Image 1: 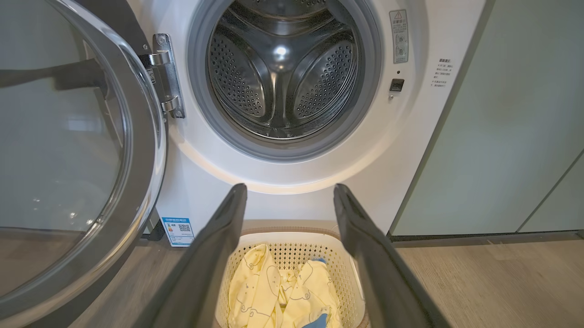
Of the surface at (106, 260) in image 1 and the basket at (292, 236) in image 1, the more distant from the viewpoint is the basket at (292, 236) in image 1.
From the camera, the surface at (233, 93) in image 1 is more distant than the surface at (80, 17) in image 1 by 8.5 inches.
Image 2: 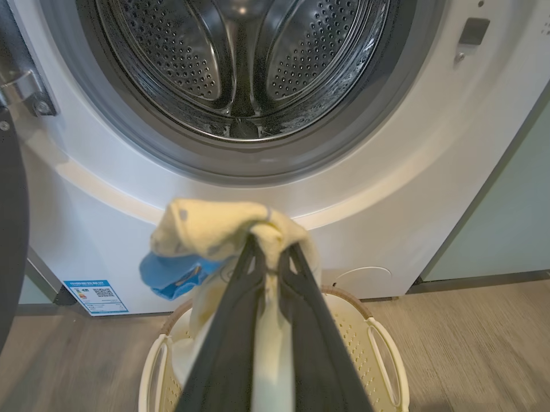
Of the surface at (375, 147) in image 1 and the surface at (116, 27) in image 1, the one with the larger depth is the surface at (375, 147) in image 1.
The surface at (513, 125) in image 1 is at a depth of 17.0 inches.
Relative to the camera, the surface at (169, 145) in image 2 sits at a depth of 11.6 inches.
